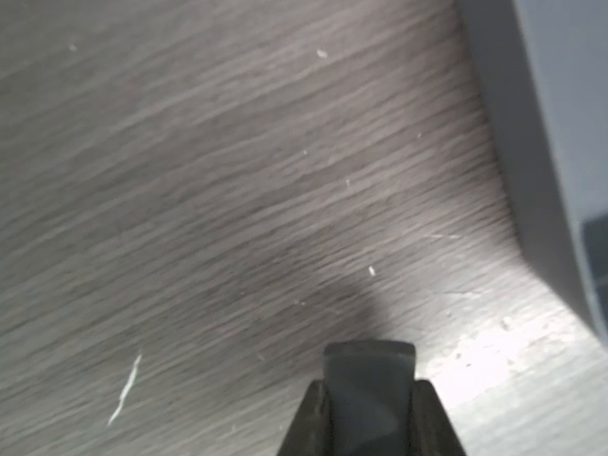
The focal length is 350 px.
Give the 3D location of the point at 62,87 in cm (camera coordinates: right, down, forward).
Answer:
(-6.7, -3.8, 10.9)

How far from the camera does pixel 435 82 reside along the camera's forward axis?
0.096 m

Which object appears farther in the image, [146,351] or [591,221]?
[146,351]

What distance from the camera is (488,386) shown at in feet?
0.352

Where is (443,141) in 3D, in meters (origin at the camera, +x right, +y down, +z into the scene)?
(0.043, -0.025, 0.098)

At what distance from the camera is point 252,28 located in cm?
10.0

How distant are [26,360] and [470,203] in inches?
5.57

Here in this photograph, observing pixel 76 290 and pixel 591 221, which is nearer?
pixel 591 221

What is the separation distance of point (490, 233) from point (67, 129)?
0.421 ft

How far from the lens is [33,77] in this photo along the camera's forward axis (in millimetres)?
109

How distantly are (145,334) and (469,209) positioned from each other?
4.16 inches

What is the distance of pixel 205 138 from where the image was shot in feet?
0.349

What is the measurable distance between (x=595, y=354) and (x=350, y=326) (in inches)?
3.25

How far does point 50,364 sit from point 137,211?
51 mm

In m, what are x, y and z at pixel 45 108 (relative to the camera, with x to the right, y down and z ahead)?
(-0.071, -0.032, 0.110)

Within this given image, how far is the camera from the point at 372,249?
105 millimetres

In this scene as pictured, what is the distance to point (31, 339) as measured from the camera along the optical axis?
121 mm

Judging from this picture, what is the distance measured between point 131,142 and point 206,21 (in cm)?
3.9

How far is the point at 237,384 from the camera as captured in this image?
4.57 inches

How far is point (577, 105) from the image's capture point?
90 millimetres
